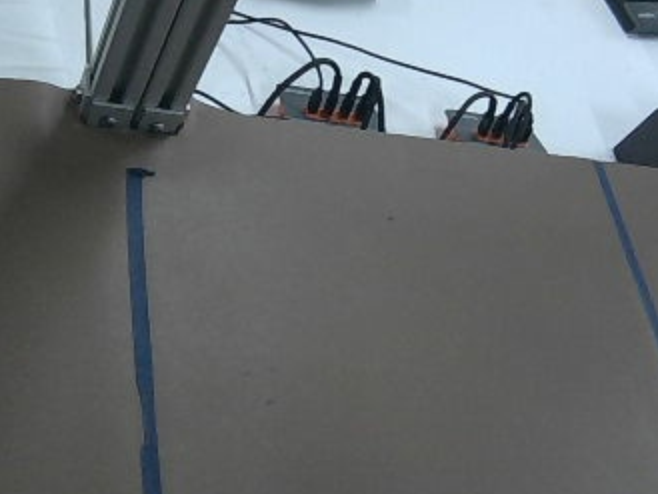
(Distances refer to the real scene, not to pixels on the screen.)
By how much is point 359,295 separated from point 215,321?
105 mm

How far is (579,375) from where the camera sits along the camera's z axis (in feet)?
2.158

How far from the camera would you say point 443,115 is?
897 mm

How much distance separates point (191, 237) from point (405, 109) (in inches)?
14.17

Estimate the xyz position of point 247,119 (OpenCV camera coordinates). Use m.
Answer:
(-0.058, -0.090, 0.652)

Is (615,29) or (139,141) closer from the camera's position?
(139,141)

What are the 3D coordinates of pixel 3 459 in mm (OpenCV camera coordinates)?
(-164, 107, 466)

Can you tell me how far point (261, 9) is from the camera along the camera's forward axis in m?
0.871

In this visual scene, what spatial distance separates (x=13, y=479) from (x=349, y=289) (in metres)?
0.244

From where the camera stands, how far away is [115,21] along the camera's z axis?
20.49 inches

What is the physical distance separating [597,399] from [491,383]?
0.280 feet

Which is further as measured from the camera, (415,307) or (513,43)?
(513,43)

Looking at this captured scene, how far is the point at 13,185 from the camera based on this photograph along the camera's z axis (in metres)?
0.546

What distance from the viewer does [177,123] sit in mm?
603

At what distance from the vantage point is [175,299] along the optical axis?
55.4 cm

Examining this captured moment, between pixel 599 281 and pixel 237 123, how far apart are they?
299 millimetres

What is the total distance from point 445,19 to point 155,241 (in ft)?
1.731

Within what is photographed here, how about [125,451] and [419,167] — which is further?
[419,167]

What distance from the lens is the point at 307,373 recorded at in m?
0.566

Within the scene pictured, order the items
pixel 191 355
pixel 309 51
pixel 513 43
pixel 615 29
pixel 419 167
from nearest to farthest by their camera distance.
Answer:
pixel 191 355, pixel 419 167, pixel 309 51, pixel 513 43, pixel 615 29

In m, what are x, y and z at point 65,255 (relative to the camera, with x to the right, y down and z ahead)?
(-0.154, 0.005, 0.538)

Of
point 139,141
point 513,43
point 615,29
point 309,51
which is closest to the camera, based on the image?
point 139,141

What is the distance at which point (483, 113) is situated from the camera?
86.8cm
